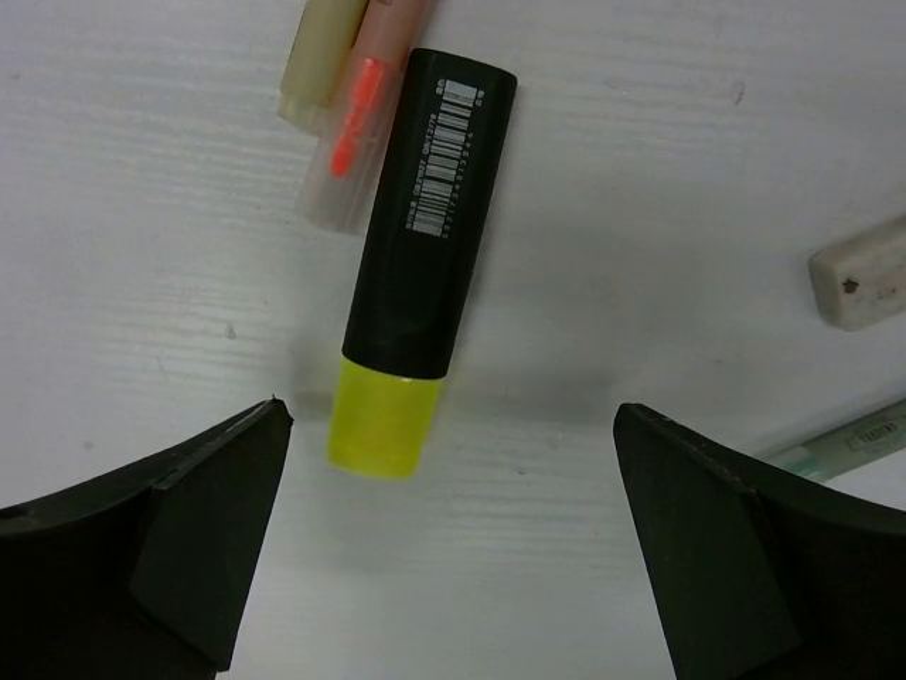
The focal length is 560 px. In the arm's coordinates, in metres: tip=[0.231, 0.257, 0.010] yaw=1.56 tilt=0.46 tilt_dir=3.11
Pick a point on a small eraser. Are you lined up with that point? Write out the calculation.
Small eraser: at (859, 272)
Going straight down, the gripper lands at: (448, 401)
Gap right in the image ≈ 0.100 m
Gap up in the image ≈ 0.038 m
Image right, in the arm's axes = (cos(yaw), sin(yaw)) = (cos(1.56), sin(1.56)) = (0.011, 1.000)
Image up, in the arm's axes = (-sin(yaw), cos(yaw)) = (-1.000, 0.011)
Move = gap right · image right + gap up · image up = 0.100 · (0.011, 1.000) + 0.038 · (-1.000, 0.011) = (-0.037, 0.100) m
Target = tip + move = (0.231, 0.257) + (-0.037, 0.100) = (0.194, 0.357) m
Distance to move = √((-0.037)² + 0.100²) = 0.107 m
Lined up (within 0.02 m)? 0.107 ≥ 0.02, so no
